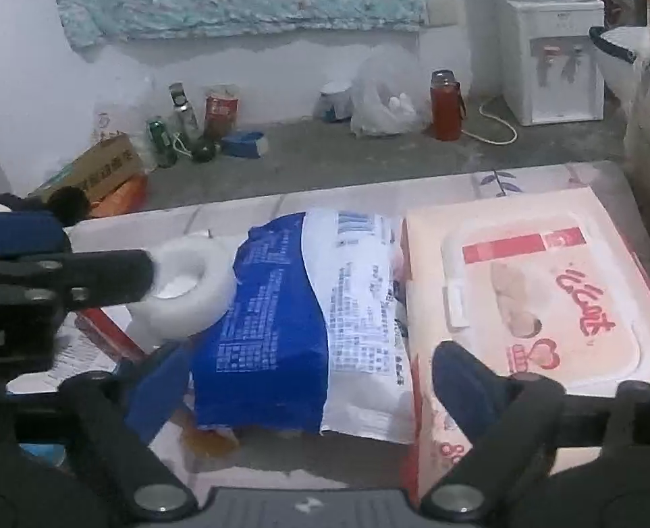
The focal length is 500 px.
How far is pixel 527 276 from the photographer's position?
0.748ft

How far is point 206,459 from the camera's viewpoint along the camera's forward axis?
0.801ft

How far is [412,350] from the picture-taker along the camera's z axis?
21.4 cm

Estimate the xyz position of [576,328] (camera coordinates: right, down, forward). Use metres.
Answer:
(0.108, 0.028, 0.198)

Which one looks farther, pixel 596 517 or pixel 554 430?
pixel 554 430

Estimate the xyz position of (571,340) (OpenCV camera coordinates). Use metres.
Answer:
(0.103, 0.033, 0.195)

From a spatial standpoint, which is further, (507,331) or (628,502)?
(507,331)

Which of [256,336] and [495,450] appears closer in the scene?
[495,450]

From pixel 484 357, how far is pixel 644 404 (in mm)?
123

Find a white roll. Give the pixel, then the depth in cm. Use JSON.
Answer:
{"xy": [187, 292], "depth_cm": 20.5}

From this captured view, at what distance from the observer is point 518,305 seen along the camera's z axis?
0.22 m

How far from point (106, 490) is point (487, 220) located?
0.24 meters

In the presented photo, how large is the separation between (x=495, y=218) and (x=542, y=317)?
0.08m

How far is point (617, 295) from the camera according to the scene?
0.21m

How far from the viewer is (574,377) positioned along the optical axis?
0.592 ft

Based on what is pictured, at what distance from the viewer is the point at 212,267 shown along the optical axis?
0.21m

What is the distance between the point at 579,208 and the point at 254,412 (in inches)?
7.91

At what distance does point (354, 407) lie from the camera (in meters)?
0.20
